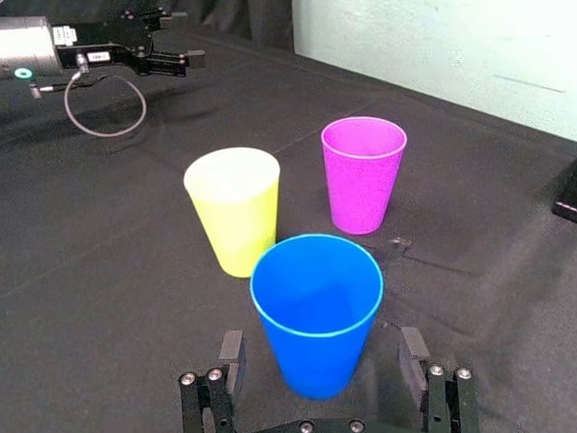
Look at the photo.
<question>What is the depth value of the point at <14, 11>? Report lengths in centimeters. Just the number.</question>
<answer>69.4</answer>
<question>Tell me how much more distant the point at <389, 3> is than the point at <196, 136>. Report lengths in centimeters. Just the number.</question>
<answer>33.3</answer>
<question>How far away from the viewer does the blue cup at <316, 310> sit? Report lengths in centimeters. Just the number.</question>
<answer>23.6</answer>
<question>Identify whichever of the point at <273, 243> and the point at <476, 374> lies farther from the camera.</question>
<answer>point at <273, 243></answer>
